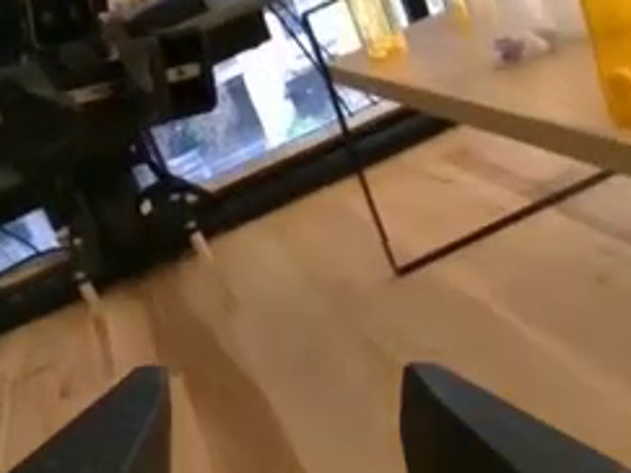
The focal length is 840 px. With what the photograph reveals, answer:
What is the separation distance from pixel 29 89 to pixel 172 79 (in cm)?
10.5

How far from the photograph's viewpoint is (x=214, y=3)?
0.637 m

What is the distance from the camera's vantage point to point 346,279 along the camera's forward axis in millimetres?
588

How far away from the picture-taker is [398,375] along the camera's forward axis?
459mm

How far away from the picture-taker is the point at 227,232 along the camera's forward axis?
0.755 meters

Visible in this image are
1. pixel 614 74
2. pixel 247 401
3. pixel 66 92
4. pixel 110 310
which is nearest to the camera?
pixel 614 74

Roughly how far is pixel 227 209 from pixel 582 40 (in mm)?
460

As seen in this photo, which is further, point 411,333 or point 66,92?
point 66,92

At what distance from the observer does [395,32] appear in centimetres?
46.0

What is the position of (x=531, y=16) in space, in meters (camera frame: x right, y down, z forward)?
(0.084, -0.087, 0.347)

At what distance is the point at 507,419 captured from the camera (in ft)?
0.292

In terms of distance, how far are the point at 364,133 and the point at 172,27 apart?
0.278 meters

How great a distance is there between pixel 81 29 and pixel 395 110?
0.352 metres

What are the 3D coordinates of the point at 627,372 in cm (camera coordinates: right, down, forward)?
(14.0, 6.3, 40.1)

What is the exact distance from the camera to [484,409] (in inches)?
3.64

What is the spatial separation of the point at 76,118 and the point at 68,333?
0.701 feet

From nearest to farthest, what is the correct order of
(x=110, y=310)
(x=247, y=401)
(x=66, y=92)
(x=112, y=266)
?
(x=247, y=401) < (x=66, y=92) < (x=110, y=310) < (x=112, y=266)

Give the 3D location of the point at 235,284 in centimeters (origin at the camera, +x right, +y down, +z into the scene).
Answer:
(-6.4, 3.7, 64.5)

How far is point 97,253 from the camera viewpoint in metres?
0.746

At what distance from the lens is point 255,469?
42.4 cm

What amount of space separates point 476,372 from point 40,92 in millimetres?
316

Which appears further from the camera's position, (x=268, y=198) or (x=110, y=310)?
(x=268, y=198)

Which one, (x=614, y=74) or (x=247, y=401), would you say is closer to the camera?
(x=614, y=74)
